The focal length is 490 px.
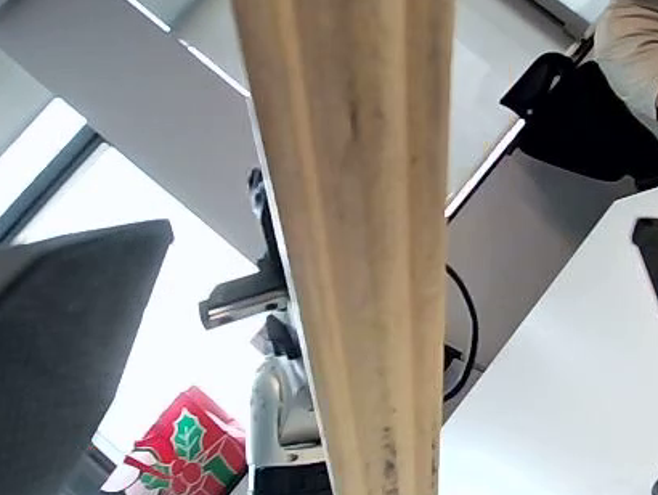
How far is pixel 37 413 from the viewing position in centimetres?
6.9

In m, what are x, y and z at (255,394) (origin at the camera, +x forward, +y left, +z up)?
(0.360, 0.050, -0.103)

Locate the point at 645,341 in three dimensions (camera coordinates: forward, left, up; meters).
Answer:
(0.473, -0.325, -0.097)

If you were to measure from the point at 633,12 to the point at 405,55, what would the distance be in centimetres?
111.1

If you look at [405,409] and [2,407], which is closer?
[2,407]

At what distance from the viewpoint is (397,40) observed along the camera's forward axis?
0.250 feet

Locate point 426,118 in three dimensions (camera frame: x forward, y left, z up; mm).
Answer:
(86, -18, 23)

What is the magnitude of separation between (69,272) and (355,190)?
47 millimetres

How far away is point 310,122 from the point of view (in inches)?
3.30

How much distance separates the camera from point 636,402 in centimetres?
42.3

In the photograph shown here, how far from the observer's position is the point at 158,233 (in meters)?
0.084

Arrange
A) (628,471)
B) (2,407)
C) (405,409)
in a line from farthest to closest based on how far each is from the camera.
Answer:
(628,471) → (405,409) → (2,407)

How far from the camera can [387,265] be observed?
4.10 inches

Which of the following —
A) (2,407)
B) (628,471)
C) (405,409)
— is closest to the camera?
(2,407)

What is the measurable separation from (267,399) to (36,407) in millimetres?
295

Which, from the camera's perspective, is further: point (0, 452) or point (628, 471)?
point (628, 471)

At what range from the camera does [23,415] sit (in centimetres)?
6.7

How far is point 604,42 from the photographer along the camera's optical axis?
3.092 ft

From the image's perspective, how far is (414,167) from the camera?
91mm

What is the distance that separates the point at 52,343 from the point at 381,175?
0.185 feet
